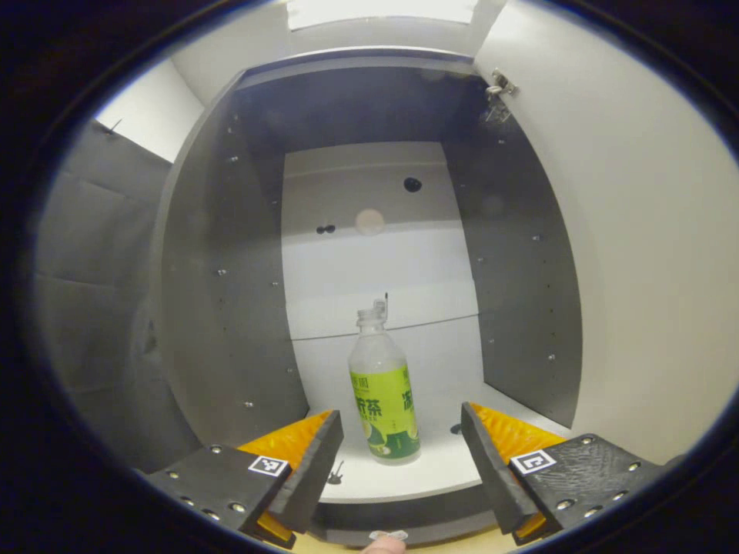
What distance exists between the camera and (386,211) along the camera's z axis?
493mm

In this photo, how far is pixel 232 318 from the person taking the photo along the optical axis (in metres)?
0.255

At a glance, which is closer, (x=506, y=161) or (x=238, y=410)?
(x=238, y=410)

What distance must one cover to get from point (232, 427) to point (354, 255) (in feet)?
1.284

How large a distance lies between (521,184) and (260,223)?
0.399 meters

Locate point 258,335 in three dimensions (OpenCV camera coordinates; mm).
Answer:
(-159, 91, 315)

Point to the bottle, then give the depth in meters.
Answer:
[384,400], 0.220 meters

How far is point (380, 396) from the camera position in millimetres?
221

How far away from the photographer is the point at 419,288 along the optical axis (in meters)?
0.471

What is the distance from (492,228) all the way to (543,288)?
0.154 meters

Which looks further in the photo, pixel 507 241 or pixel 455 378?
pixel 455 378

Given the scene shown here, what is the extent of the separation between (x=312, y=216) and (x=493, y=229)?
0.351m

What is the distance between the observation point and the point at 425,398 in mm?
429

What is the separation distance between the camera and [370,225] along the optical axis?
1.602 feet

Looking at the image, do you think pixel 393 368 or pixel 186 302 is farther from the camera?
pixel 393 368

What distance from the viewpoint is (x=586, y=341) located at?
173mm

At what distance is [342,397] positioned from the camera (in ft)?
1.447

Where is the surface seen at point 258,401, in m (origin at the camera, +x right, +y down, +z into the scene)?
(-0.146, 0.177, 0.254)
